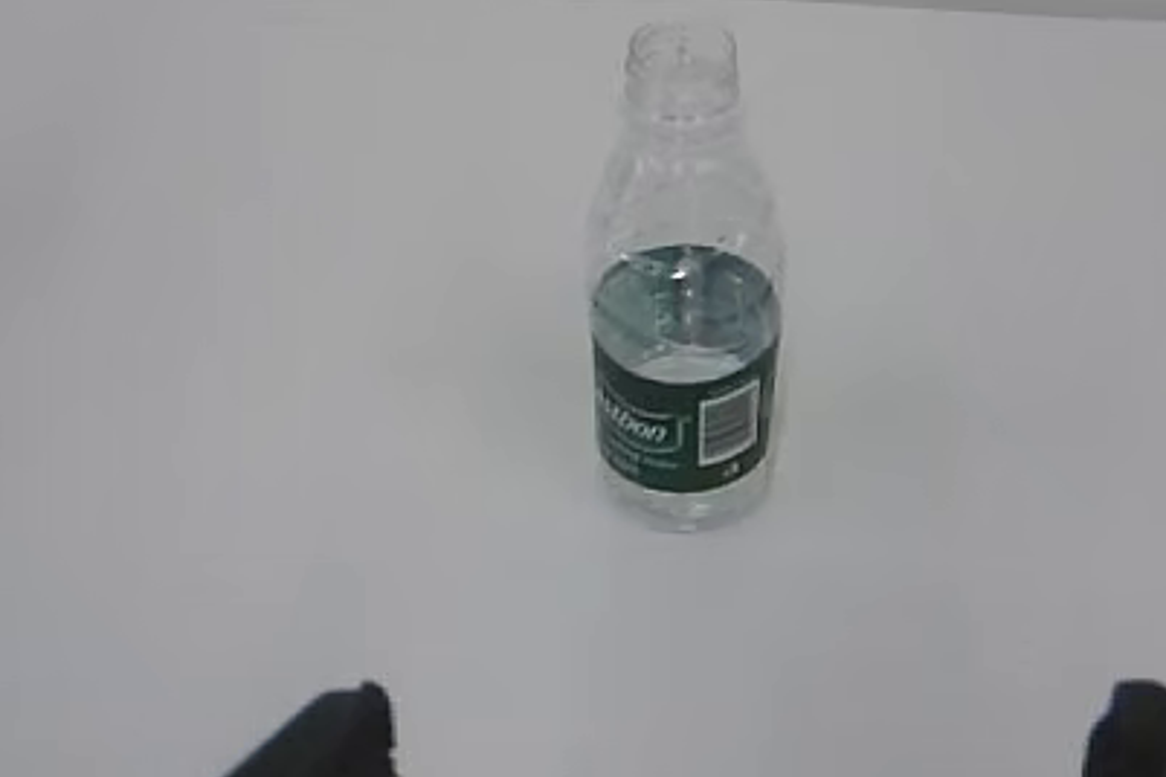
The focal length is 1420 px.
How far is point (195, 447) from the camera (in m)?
0.49
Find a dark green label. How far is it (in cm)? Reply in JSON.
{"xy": [668, 436], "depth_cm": 42.5}
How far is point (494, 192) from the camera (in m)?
0.58
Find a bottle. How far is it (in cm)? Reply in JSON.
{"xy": [683, 224], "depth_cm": 38.2}
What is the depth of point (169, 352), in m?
0.52
